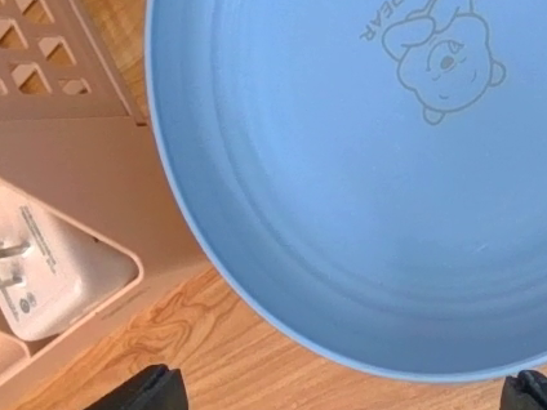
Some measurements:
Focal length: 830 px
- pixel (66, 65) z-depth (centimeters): 35.7
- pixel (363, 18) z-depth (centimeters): 27.2
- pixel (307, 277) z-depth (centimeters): 27.8
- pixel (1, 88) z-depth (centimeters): 31.7
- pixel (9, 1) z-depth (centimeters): 34.3
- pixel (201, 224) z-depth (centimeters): 28.8
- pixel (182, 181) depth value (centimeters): 29.2
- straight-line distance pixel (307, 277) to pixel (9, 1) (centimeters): 16.7
